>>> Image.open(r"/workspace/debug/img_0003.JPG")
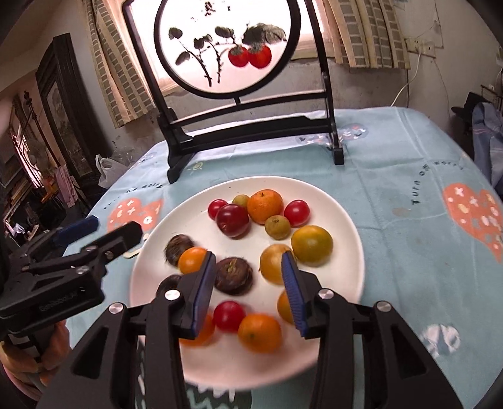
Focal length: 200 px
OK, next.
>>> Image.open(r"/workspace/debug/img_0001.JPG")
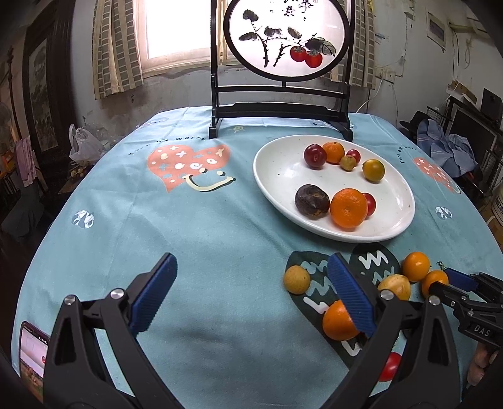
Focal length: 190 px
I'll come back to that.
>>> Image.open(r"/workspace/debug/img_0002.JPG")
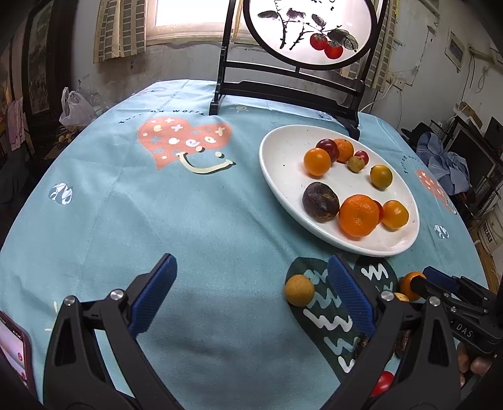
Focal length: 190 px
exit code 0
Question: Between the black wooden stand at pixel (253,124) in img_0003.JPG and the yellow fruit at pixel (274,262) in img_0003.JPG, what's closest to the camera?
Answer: the yellow fruit

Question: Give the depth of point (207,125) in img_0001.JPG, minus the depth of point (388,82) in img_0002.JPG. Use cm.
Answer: -34.6 cm

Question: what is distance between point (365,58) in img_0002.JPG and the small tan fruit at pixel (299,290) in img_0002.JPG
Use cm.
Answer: about 52.5 cm

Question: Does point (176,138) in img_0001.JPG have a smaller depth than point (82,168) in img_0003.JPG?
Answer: yes

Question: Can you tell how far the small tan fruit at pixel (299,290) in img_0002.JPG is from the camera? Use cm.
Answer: about 13.8 cm

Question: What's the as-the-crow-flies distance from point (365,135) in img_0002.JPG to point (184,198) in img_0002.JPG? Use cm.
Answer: about 48.9 cm

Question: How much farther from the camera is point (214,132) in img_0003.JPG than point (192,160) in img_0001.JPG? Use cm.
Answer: 7.7 cm

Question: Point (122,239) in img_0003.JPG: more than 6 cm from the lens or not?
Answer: yes

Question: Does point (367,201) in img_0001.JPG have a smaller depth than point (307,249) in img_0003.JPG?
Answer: no

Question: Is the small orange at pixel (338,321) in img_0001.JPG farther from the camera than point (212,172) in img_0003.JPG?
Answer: no

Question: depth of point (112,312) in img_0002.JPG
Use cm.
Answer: about 5.1 cm

